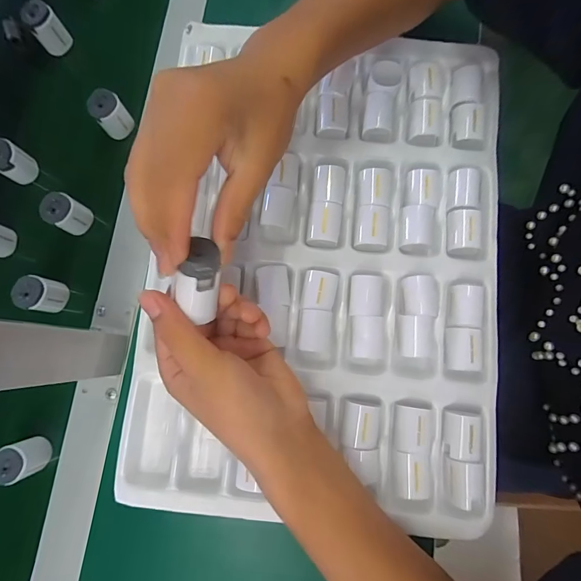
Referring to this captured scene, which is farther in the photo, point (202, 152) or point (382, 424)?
point (382, 424)

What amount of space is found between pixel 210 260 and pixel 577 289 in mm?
272

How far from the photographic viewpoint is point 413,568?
26.0 centimetres

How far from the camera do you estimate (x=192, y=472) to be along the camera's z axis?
330mm

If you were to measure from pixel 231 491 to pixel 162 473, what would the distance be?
0.067 m

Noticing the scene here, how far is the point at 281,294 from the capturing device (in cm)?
32.7

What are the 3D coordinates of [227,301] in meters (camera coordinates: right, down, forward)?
(-0.042, 0.007, 0.250)

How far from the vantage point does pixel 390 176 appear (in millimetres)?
344

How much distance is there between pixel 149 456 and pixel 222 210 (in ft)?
0.775

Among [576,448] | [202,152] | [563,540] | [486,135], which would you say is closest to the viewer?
[202,152]

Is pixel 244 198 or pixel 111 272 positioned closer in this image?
pixel 244 198

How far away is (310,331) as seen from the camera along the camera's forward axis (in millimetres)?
321

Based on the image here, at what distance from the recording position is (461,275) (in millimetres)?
334

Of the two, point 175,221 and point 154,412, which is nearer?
point 175,221

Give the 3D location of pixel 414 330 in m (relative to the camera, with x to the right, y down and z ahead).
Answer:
(0.105, 0.033, 0.314)

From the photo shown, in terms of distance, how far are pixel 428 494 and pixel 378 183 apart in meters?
0.265

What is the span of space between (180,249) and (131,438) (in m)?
0.213

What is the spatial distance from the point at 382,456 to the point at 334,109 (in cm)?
31.4

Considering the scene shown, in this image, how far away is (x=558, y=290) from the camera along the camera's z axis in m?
0.317

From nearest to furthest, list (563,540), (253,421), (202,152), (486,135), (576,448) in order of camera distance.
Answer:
(202,152), (253,421), (576,448), (486,135), (563,540)

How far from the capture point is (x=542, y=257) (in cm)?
36.1

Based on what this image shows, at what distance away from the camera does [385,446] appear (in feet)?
1.039

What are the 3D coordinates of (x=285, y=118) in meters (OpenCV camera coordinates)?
(-0.003, -0.108, 0.236)
